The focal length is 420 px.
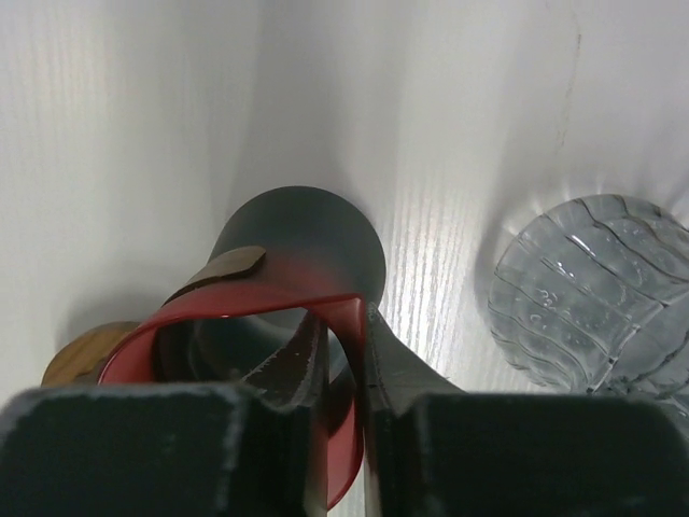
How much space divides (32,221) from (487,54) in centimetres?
25.2

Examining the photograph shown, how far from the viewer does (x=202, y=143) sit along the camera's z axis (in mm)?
214

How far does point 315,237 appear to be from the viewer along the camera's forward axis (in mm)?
199

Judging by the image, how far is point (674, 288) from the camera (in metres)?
0.146

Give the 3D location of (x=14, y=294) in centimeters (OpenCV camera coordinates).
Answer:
(-19.0, 1.9, 23.6)

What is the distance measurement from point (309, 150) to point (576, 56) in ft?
0.459

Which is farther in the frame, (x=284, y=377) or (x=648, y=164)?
(x=648, y=164)

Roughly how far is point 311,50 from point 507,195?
0.408 feet

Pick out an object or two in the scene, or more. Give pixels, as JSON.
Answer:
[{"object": "dripper", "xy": [301, 242]}]

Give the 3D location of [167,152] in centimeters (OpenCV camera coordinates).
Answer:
(-9.4, -5.6, 21.5)

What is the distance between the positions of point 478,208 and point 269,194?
0.111 meters

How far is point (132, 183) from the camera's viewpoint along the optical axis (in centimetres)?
22.0

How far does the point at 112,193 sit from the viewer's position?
0.724ft

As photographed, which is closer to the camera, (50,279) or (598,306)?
(598,306)

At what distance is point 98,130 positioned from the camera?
21.2 centimetres

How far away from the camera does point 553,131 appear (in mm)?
215

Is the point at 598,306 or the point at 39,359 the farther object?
the point at 39,359

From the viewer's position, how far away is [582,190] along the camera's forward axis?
223 millimetres
